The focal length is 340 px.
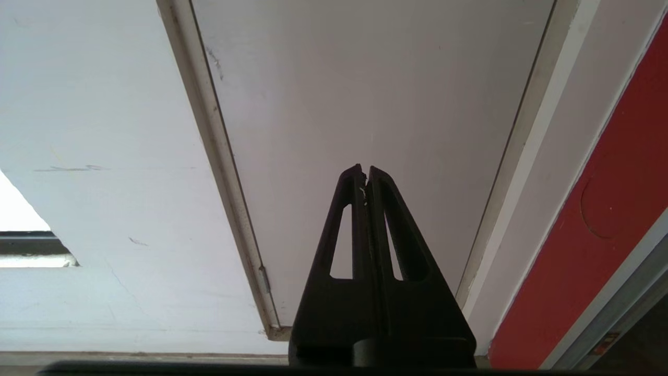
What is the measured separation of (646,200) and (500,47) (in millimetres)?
283

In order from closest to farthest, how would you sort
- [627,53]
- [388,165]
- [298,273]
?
1. [627,53]
2. [388,165]
3. [298,273]

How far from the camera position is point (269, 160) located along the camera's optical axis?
63.9 centimetres

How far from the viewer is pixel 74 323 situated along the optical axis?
3.412 ft

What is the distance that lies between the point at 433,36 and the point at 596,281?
18.19 inches

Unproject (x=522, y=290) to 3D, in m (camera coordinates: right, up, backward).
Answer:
(0.423, -0.220, -0.760)

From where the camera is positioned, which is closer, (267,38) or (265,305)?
(267,38)

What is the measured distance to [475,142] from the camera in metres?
0.59

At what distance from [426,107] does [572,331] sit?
1.552 ft

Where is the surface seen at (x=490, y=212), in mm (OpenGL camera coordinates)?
(317, -40, -689)

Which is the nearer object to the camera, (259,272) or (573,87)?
(573,87)

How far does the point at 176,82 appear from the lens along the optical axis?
52.3cm

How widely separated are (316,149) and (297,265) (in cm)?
34.8

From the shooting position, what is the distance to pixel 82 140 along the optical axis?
60.6 centimetres

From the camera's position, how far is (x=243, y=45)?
504 mm

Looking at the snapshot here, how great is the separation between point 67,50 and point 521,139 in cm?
73.1

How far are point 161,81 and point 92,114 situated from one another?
15.5 cm

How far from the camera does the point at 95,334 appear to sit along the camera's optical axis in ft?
3.52

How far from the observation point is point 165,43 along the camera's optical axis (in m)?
0.48

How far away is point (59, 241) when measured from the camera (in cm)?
82.5

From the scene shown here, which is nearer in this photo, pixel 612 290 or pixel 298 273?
pixel 612 290

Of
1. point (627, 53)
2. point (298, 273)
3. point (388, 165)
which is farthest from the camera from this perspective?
point (298, 273)

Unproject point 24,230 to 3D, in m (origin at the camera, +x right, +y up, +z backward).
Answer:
(-0.758, -0.090, -0.824)
